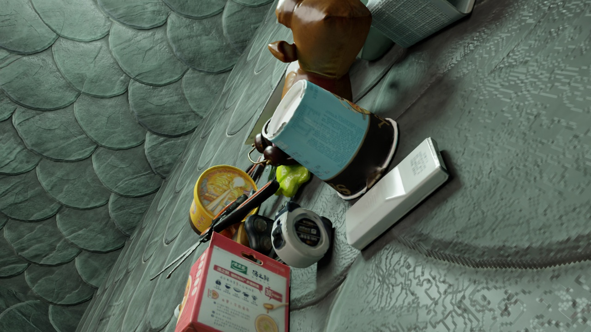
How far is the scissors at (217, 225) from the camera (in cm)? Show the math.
Opposite edges: (150, 280), (275, 180)
True span across the line of sight: about 24.0 cm
Span in pixels = sqrt((275 - 150)^2 + (280 - 180)^2) = 160 px
Focal length: about 420 px
Distance from the camera = focal length * true span / span in pixels = 420 * 24.0 / 160 = 63.0 cm
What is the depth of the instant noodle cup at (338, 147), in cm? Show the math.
Opposite edges: (280, 101), (385, 171)
True span across the line of sight: about 14.5 cm
Span in pixels = sqrt((385 - 280)^2 + (171 - 101)^2) = 126 px
Distance from the camera = focal length * true span / span in pixels = 420 * 14.5 / 126 = 48.3 cm
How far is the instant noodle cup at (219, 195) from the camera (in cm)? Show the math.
Opposite edges: (189, 224), (250, 176)
True span across the line of sight: about 14.4 cm
Span in pixels = sqrt((250 - 189)^2 + (224 - 176)^2) = 78 px
Distance from the camera = focal length * true span / span in pixels = 420 * 14.4 / 78 = 77.5 cm
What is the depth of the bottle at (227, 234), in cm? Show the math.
Opposite edges: (241, 224), (174, 312)
True span across the line of sight: about 18.5 cm
Span in pixels = sqrt((241 - 174)^2 + (312 - 224)^2) = 111 px
Distance from the camera = focal length * true span / span in pixels = 420 * 18.5 / 111 = 70.0 cm
